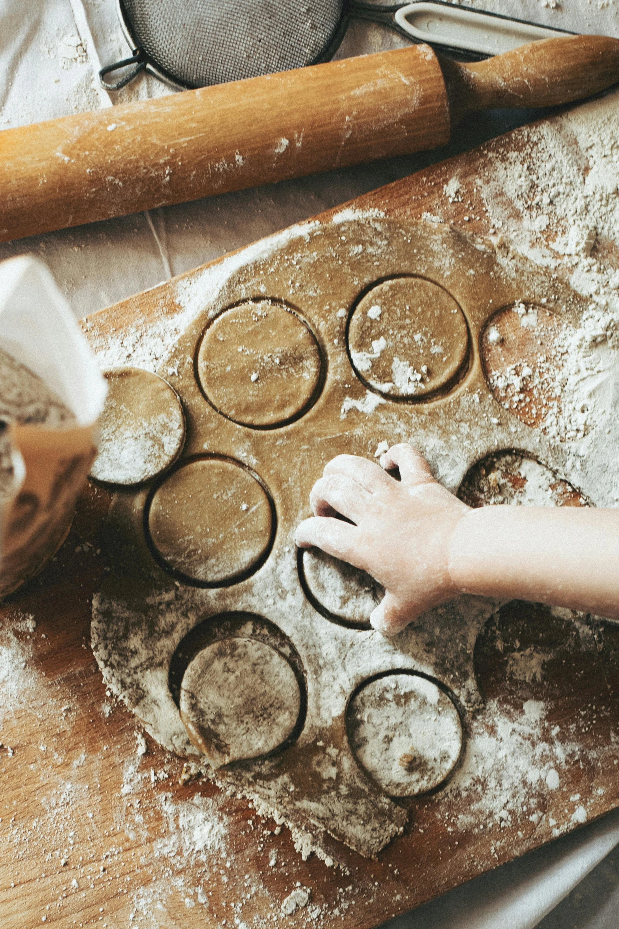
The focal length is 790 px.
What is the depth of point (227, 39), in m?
0.489
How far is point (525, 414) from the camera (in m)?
0.441
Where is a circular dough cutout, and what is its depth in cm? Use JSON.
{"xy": [238, 700], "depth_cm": 40.5}
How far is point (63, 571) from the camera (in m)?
0.411
